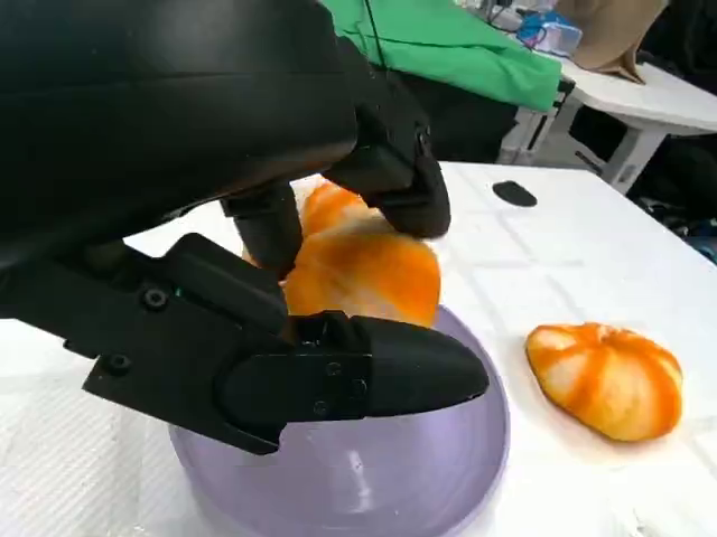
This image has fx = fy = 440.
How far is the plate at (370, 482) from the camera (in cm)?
24.6
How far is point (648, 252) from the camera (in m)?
0.518
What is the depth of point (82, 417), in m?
0.236
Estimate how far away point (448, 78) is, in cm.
68.9
